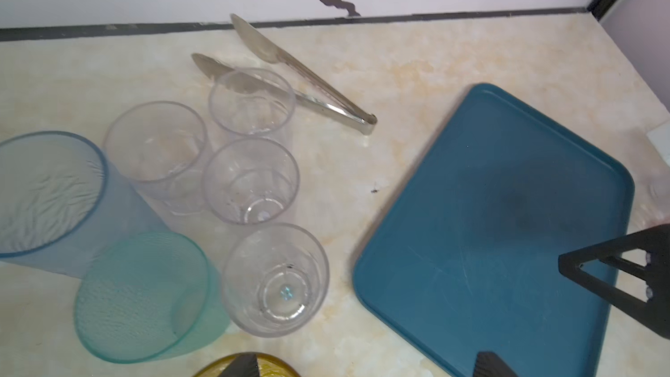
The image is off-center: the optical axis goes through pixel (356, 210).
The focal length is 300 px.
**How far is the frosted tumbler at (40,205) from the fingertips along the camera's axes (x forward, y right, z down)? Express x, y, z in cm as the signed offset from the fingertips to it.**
(13.4, -24.4, -4.7)

